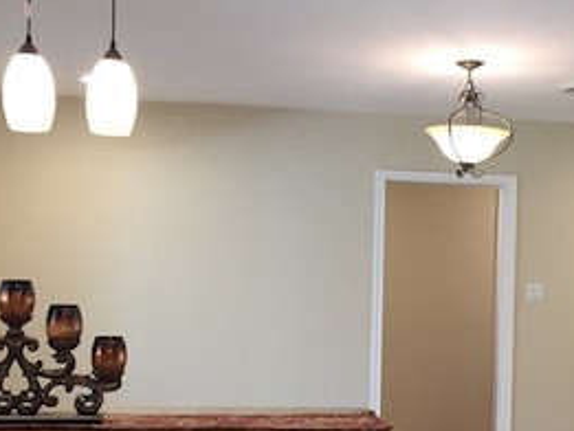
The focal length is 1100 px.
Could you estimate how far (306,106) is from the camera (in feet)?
22.4

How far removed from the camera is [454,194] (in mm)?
8026

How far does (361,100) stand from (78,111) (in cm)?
173

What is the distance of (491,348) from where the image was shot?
8.02 m

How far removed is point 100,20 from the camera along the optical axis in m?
4.92

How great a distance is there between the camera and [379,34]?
4.84m

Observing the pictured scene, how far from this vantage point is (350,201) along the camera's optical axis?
6903 millimetres

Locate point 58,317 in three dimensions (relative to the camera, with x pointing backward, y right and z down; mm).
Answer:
(-2689, -544, 248)

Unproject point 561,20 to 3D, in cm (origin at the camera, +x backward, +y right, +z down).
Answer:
(-449, 112, -79)

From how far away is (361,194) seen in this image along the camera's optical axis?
691 cm

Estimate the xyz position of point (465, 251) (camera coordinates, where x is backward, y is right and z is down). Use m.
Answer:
(-8.04, 1.31, 0.27)

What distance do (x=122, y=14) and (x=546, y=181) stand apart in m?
3.31

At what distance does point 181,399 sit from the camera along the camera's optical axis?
22.3ft

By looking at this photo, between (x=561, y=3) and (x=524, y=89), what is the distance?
69.6 inches

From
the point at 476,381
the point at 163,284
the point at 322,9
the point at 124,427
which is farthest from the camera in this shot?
the point at 476,381

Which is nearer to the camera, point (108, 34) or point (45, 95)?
point (45, 95)

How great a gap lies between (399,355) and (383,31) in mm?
3667

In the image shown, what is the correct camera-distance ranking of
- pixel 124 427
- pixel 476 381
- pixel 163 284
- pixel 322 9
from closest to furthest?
pixel 124 427, pixel 322 9, pixel 163 284, pixel 476 381

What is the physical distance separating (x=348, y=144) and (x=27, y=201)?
6.46 ft

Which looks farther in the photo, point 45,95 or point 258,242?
point 258,242

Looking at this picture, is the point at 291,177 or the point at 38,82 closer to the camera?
the point at 38,82

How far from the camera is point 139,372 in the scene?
265 inches

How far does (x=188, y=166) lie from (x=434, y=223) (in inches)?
81.9
